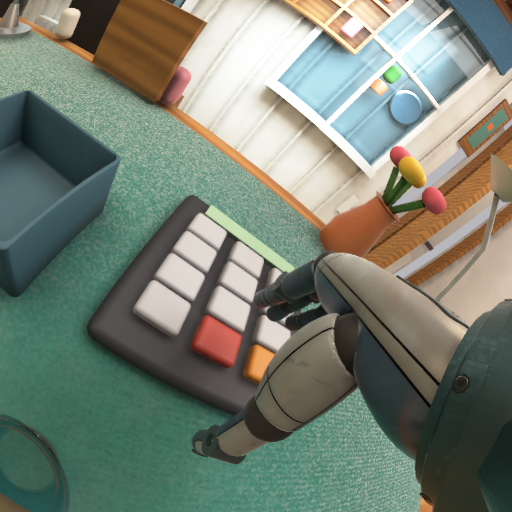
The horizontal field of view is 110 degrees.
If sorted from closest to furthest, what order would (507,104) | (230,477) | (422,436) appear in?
(422,436)
(230,477)
(507,104)

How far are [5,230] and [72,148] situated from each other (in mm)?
111

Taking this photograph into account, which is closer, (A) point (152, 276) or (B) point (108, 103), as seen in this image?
(A) point (152, 276)

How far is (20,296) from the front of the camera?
6.40 inches

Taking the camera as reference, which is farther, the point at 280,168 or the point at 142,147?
the point at 280,168

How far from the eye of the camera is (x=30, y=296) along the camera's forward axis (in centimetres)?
16.9

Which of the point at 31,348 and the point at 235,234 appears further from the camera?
the point at 235,234

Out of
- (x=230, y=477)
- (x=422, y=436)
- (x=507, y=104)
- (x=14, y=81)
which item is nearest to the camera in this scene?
(x=422, y=436)

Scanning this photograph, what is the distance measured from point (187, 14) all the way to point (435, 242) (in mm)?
2845

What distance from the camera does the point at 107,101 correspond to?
1.230ft

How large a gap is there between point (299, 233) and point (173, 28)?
18.66 inches

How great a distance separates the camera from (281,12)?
4.241 feet

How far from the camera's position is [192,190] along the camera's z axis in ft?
1.267

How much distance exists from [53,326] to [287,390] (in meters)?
0.204

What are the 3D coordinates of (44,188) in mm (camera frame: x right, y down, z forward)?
(-236, -75, 224)

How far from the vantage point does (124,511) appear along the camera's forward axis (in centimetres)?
11.8

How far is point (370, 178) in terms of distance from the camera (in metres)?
1.967

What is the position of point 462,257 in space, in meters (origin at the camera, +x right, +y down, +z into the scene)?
(2.041, 0.015, 2.075)

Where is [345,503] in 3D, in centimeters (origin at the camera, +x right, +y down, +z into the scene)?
(11.6, 32.1, 22.4)

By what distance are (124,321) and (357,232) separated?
443 millimetres

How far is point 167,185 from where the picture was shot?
0.357 metres

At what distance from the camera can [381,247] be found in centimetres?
212.4

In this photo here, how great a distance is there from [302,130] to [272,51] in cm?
64.6
